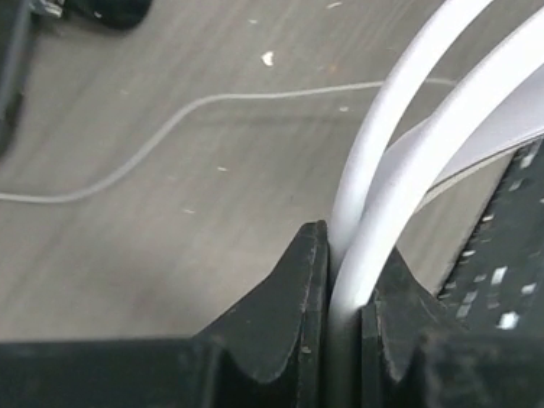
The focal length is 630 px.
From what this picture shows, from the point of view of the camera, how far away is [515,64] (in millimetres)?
88

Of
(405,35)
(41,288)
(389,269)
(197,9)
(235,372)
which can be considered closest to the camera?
(235,372)

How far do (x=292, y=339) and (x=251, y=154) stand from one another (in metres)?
0.344

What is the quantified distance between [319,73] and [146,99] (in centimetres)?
11.8

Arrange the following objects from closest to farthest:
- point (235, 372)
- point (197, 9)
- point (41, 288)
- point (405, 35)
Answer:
point (235, 372) < point (41, 288) < point (197, 9) < point (405, 35)

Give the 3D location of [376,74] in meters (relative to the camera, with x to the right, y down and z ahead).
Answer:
(0.076, -0.094, 0.444)

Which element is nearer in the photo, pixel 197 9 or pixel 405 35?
pixel 197 9

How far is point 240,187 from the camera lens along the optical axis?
16.46 inches

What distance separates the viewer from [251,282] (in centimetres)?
41.5

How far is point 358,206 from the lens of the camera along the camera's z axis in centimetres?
10.9

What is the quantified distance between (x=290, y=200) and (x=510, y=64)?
0.337m

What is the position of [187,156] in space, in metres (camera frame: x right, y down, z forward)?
(-0.053, -0.031, 0.413)

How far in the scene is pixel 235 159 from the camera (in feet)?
1.373

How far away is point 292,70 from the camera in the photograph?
43.1cm

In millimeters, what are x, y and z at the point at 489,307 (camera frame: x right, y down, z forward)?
(159, 76, 446)

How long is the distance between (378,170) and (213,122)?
0.317 meters

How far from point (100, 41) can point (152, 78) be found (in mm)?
39

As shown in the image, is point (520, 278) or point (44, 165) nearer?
point (44, 165)

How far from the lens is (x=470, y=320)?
0.443 metres

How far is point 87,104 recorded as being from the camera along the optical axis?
402 mm

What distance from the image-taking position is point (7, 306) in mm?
386

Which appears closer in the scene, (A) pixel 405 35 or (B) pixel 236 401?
(B) pixel 236 401

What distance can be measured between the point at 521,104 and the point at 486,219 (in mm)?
361
